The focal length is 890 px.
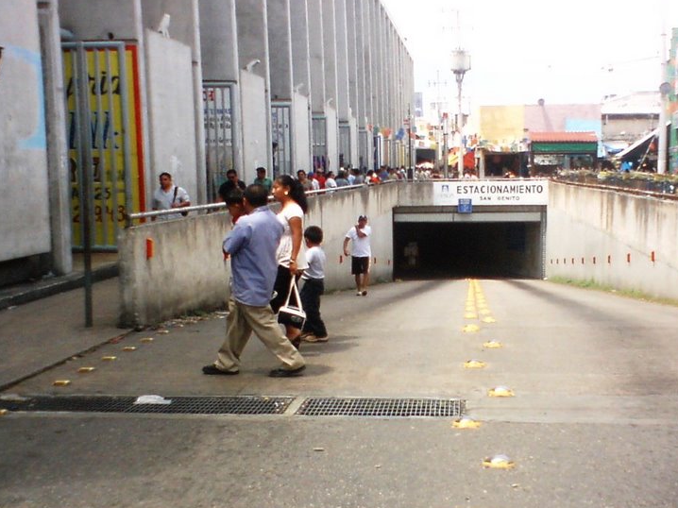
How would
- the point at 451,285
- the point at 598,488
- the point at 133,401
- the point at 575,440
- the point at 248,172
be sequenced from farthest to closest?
the point at 451,285
the point at 248,172
the point at 133,401
the point at 575,440
the point at 598,488

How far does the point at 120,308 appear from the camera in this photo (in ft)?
32.8

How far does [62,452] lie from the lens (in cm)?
554

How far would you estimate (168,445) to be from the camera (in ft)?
18.6

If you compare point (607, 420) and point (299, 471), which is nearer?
point (299, 471)

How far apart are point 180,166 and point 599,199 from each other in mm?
13048

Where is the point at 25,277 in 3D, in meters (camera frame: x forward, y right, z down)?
(12.86, -4.40, 0.33)

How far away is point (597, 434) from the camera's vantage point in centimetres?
566

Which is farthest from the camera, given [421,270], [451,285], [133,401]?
[421,270]

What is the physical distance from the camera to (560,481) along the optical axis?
4.81 metres

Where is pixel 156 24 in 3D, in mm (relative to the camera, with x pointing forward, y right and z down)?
(20026, -3982, -5019)

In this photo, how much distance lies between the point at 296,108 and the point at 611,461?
85.7ft

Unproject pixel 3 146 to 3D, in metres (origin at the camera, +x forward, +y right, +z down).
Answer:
(11.89, -4.33, -1.38)

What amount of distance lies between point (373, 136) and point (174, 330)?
150ft

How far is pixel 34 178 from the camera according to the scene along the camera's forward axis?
12652 mm

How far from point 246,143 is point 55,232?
34.5ft

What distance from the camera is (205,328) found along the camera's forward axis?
10633 millimetres

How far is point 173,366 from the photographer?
26.7 feet

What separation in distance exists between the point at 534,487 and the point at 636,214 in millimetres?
16945

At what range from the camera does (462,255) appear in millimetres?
55201

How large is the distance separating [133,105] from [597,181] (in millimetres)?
17393

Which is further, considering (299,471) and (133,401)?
(133,401)

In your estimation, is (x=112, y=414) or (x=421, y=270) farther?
(x=421, y=270)
